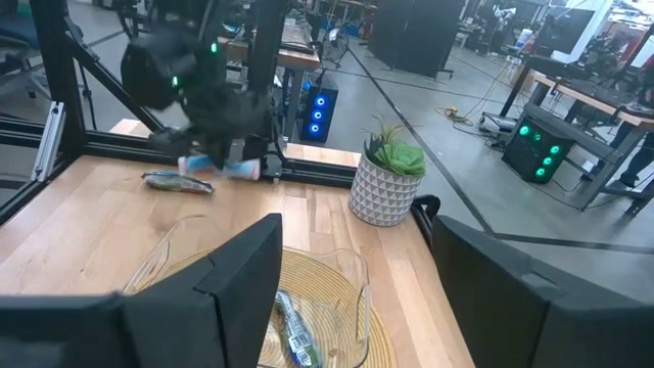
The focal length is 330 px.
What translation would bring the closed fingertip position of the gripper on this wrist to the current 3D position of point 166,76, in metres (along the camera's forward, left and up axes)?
(0.246, 0.184, 0.133)

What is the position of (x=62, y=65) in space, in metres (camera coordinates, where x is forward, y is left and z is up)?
(0.578, 0.468, 0.206)

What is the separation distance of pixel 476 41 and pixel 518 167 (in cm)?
326.8

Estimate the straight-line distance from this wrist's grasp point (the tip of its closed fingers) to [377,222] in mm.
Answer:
578

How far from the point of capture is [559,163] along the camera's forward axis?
10.352 ft

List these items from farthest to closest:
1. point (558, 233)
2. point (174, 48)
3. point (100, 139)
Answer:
point (558, 233) → point (100, 139) → point (174, 48)

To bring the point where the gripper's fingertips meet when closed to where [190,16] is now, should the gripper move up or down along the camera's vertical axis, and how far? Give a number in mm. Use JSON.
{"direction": "up", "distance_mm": 211}

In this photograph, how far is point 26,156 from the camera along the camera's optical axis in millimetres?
649

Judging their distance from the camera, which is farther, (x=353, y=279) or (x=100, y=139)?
(x=100, y=139)

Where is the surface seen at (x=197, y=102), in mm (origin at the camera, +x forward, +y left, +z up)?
(440, 172, 106)

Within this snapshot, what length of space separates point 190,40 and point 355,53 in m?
5.940

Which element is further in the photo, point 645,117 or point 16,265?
point 645,117

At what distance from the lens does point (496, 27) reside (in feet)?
17.707

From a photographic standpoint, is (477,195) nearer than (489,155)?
Yes

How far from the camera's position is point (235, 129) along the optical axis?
1.498 feet

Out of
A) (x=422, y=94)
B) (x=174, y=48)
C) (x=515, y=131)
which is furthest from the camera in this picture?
(x=422, y=94)

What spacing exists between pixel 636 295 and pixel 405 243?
7.759ft

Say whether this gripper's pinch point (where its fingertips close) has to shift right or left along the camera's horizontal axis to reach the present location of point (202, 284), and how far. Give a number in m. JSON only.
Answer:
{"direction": "left", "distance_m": 0.034}

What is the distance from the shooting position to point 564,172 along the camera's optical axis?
340.3 cm

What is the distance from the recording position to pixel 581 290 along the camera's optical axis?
2.44 inches

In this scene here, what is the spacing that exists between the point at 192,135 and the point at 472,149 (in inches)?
144.00

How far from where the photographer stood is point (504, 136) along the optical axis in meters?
3.892

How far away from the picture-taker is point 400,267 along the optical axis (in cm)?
59.4

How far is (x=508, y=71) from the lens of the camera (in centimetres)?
541.2

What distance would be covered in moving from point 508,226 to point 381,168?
7.339 ft

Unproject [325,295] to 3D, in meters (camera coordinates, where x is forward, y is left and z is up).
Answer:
(0.504, 0.001, -0.175)

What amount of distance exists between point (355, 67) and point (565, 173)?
131.39 inches
